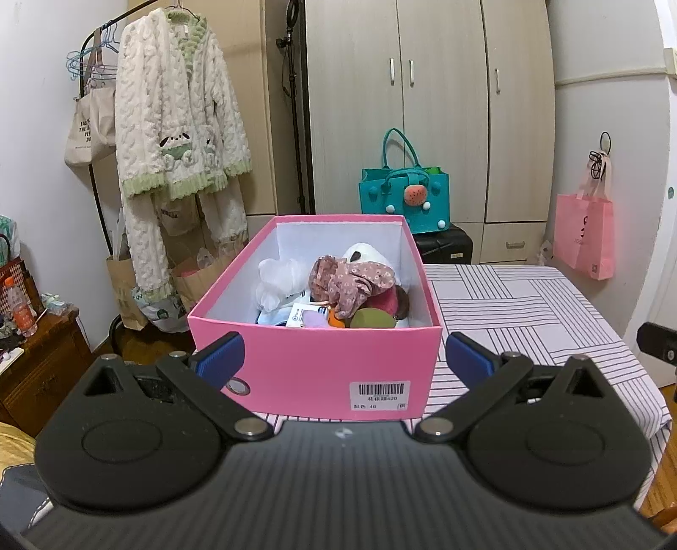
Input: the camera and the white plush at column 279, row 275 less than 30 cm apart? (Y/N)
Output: N
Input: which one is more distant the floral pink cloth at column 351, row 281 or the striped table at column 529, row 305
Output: the striped table
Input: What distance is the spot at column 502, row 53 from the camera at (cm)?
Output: 91 cm
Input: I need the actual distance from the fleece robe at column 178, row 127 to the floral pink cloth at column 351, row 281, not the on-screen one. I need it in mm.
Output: 764 mm
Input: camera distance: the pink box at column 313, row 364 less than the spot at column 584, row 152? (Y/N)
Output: Y
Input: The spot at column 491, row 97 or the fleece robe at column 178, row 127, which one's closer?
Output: the fleece robe at column 178, row 127
